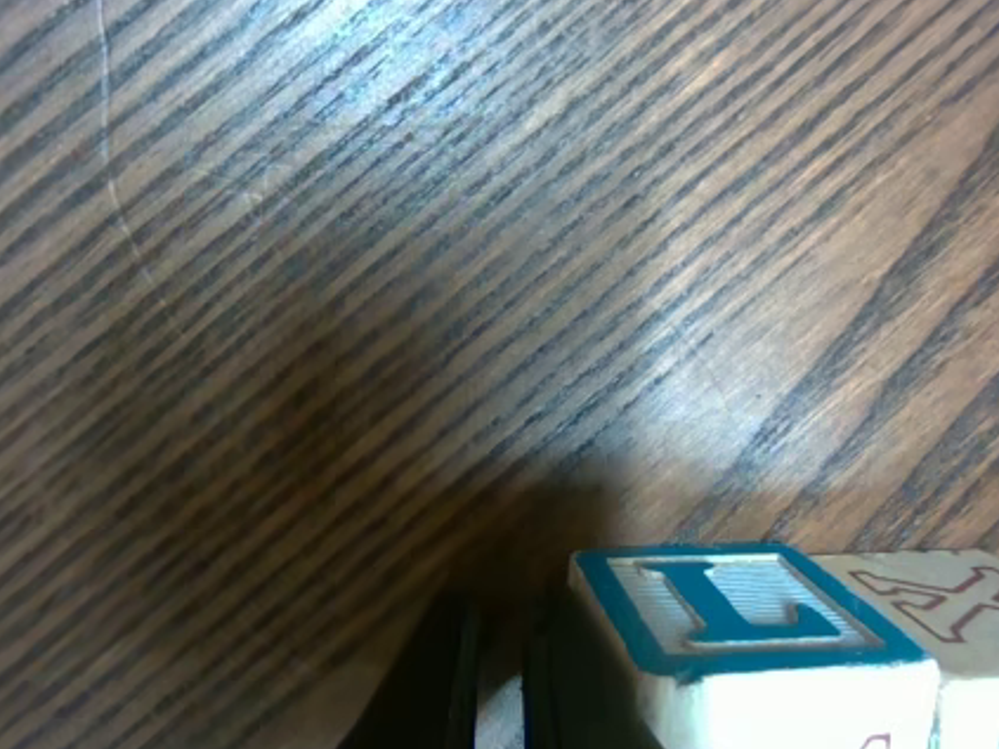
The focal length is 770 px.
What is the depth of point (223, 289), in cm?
8.8
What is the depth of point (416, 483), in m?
0.094
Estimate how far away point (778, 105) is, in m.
0.093
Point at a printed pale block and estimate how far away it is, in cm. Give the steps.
Location: (782, 681)
Endpoints: (619, 660), (929, 660)
Apparent size = 929 - 619 = 310 px
Actual size ≈ 3.0 cm
Depth = focal length × actual size / apparent size = 770 × 3.0 / 310 = 7.5 cm
